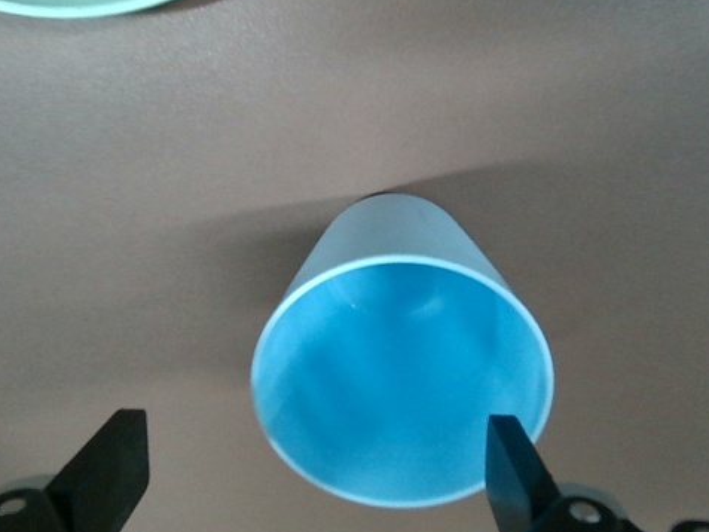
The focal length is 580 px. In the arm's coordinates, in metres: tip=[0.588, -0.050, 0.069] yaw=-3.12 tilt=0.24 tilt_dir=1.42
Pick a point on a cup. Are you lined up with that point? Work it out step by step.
Cup: at (397, 341)
Where the gripper would land: (318, 439)
Error right in the image ≈ 0.024 m
Error up in the image ≈ -0.002 m
Image right, in the arm's axes = (cos(yaw), sin(yaw)) = (cos(-3.12), sin(-3.12)) = (-1.000, -0.022)
Image up, in the arm's axes = (-sin(yaw), cos(yaw)) = (0.022, -1.000)
Move = error right · image right + error up · image up = 0.024 · (-1.000, -0.022) + (-0.002) · (0.022, -1.000) = (-0.024, 0.001) m
New position = tip + move = (0.588, -0.050) + (-0.024, 0.001) = (0.564, -0.049) m
Length of the move = √((-0.024)² + 0.001²) = 0.024 m
Lined up (within 0.02 m)? 0.024 ≥ 0.02, so no
